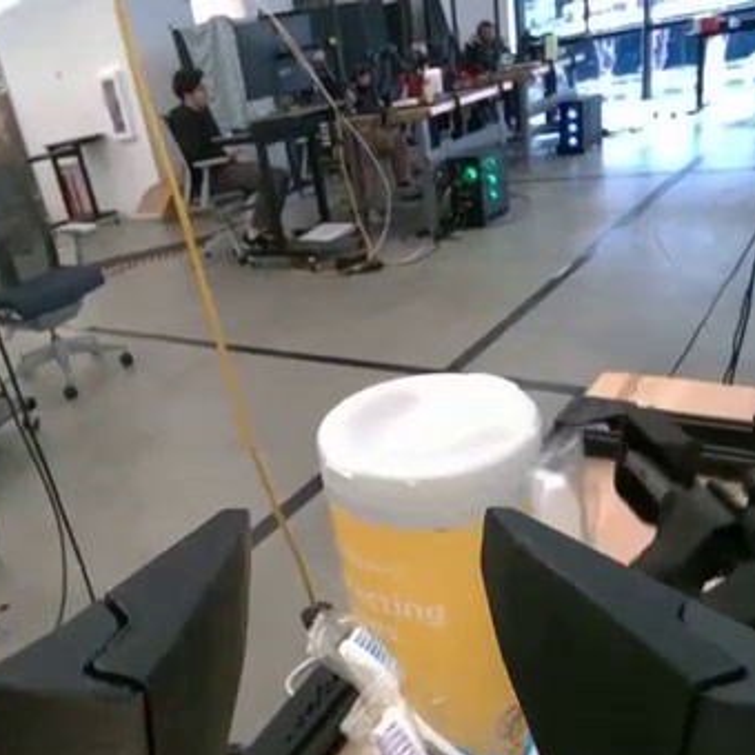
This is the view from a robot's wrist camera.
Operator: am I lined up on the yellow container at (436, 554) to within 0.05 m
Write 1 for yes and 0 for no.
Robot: 0
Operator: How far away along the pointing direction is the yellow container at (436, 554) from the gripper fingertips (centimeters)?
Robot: About 17.6 cm, forward only.
